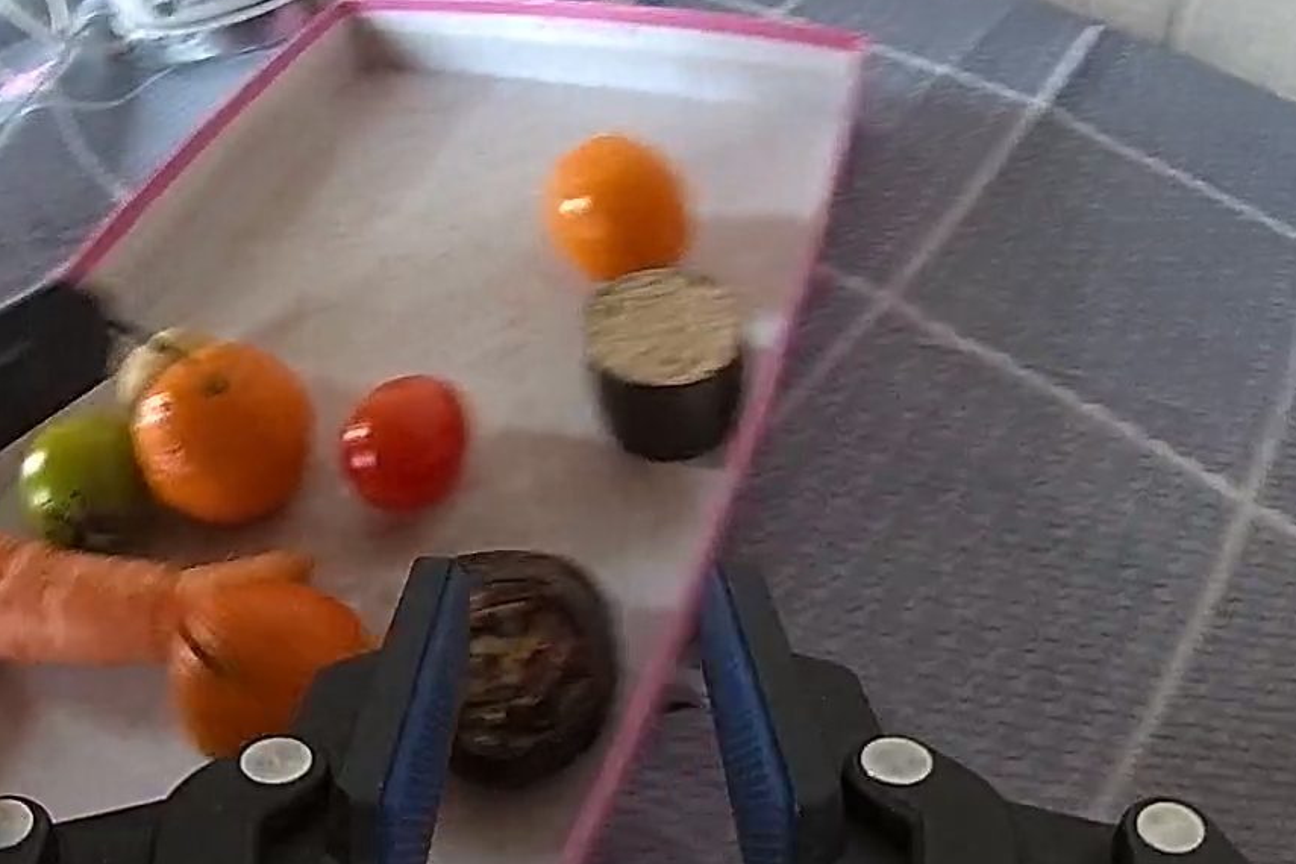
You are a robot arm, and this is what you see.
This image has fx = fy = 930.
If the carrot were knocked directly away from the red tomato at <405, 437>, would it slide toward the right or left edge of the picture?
left

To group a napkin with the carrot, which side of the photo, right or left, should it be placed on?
left

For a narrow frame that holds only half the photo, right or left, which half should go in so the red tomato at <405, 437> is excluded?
right

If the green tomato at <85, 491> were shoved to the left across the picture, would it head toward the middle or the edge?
the edge

